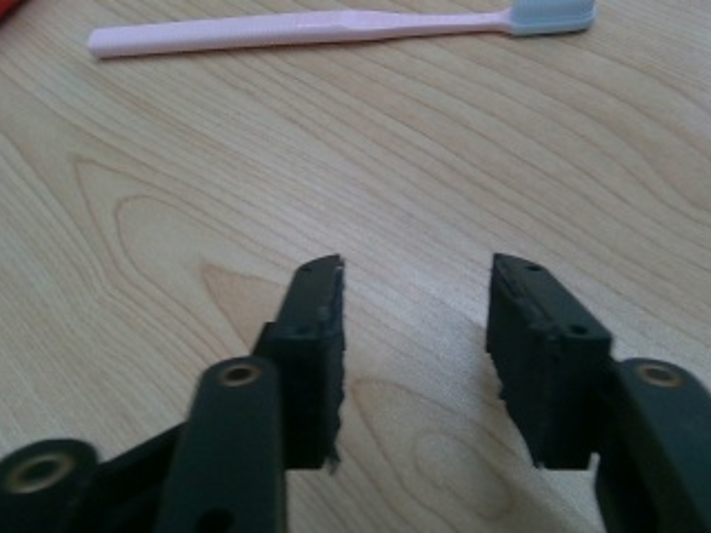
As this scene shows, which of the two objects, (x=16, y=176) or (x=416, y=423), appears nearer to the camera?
(x=416, y=423)

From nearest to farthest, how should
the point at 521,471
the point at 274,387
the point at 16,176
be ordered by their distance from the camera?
the point at 274,387 < the point at 521,471 < the point at 16,176

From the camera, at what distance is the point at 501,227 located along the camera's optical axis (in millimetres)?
135

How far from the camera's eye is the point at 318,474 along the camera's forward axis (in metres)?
0.116

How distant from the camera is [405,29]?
172 millimetres

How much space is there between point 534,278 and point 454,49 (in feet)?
0.366

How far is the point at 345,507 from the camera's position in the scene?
111 mm

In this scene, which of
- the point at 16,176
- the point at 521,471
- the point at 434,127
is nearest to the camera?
the point at 521,471

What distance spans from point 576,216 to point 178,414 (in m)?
0.120

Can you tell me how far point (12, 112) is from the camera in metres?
0.190

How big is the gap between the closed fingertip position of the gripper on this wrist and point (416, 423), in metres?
0.032

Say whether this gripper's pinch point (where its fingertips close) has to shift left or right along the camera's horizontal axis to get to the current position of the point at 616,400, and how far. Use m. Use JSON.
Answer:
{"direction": "right", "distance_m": 0.023}

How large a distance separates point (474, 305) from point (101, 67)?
0.172 m

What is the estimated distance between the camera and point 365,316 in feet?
0.428

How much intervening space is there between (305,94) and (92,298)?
95 mm

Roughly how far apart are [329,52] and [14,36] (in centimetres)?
14.2

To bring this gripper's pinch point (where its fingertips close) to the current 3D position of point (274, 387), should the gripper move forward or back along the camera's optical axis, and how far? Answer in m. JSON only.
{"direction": "back", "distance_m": 0.045}

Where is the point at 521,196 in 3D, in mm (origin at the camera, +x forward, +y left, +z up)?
(138, -48, 20)

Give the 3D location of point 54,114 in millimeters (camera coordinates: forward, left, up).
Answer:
(185, 113, 57)

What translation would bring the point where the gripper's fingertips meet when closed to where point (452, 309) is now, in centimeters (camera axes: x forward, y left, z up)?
(1.5, -1.2, -0.5)

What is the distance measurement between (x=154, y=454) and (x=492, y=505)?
7.6cm

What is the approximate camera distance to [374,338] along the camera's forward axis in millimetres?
127

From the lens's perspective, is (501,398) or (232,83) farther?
(232,83)

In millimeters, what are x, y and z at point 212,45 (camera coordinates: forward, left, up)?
(185, 54, 84)

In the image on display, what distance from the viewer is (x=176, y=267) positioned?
0.481 feet

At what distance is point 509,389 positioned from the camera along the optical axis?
0.284 ft

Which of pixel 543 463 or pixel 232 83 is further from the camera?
pixel 232 83
